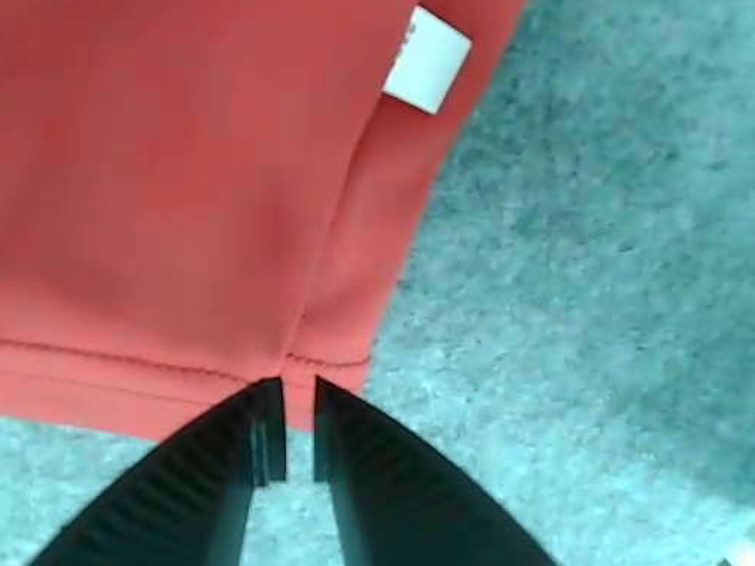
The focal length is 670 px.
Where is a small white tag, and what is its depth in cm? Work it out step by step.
Position in the image: (426, 58)
Edges: (400, 49), (456, 75)
Size in the image = √((456 - 400)² + (75 - 49)²) = 62 px
True size ≈ 1.2 cm
Depth = focal length · true size / size in the image = 670 · 1.2 / 62 = 13.0 cm
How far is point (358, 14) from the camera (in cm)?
11.9
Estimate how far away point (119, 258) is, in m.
0.13
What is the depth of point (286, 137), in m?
0.12
